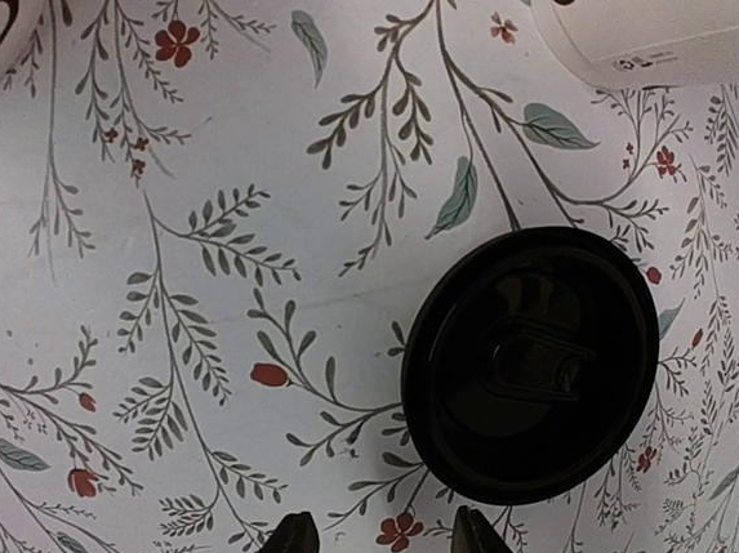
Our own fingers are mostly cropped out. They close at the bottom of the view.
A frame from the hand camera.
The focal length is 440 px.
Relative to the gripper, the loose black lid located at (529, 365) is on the right.
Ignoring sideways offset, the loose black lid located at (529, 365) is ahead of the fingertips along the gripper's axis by 5.7 cm.
